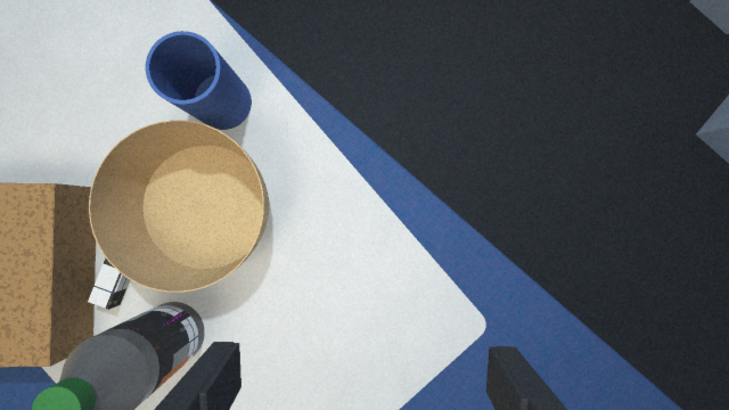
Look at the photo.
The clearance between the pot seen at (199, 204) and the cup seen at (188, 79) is 8 mm.
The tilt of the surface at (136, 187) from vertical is 12 degrees.
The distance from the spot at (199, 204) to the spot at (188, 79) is 123 mm.
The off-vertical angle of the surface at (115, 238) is 8 degrees.
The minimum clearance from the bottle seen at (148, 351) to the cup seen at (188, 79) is 184 mm.
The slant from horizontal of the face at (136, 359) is 57 degrees.
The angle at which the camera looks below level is 88 degrees.
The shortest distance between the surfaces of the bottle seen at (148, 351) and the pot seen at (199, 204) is 28 mm.
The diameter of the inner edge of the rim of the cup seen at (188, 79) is 53 mm.
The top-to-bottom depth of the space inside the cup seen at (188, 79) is 82 mm.
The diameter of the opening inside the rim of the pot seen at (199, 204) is 147 mm.
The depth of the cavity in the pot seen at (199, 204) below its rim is 60 mm.
